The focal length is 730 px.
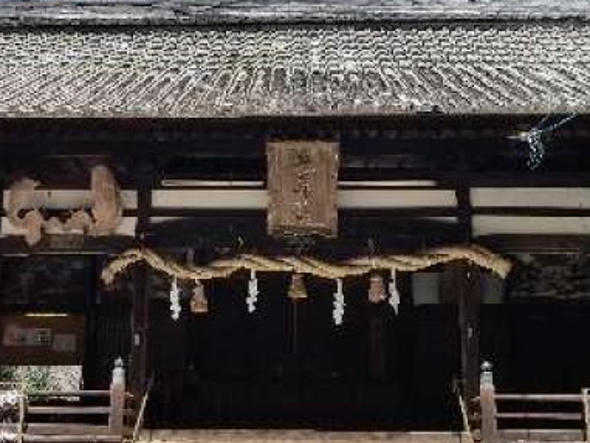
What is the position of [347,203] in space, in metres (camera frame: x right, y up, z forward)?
(0.78, 0.26, 10.95)

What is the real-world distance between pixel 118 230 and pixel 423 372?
6155mm

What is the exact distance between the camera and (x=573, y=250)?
1064 cm

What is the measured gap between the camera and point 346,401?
13.1m

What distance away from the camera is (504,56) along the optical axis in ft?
46.9

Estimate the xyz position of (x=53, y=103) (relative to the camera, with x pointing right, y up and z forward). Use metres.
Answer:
(-3.43, 1.68, 10.52)

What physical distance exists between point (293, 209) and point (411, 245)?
191 centimetres

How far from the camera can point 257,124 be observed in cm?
966

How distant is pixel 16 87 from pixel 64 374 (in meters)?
20.6

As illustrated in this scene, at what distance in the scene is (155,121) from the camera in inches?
378

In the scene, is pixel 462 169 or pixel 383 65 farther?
pixel 383 65

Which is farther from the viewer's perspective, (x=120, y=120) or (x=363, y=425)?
(x=363, y=425)

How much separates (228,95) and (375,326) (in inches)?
200

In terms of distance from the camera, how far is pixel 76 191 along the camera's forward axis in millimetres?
11004

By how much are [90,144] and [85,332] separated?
512cm

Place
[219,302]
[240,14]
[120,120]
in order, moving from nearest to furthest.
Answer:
[120,120] < [219,302] < [240,14]

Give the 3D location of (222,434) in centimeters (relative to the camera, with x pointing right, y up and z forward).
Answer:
(-102, -299, 1008)

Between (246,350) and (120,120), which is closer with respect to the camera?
(120,120)

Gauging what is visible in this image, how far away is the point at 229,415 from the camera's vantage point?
43.2ft

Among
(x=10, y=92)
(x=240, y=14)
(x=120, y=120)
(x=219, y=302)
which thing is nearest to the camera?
(x=120, y=120)

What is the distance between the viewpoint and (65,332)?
15.1 m

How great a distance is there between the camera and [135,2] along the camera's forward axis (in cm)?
1665

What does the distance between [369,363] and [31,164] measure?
6.73 meters
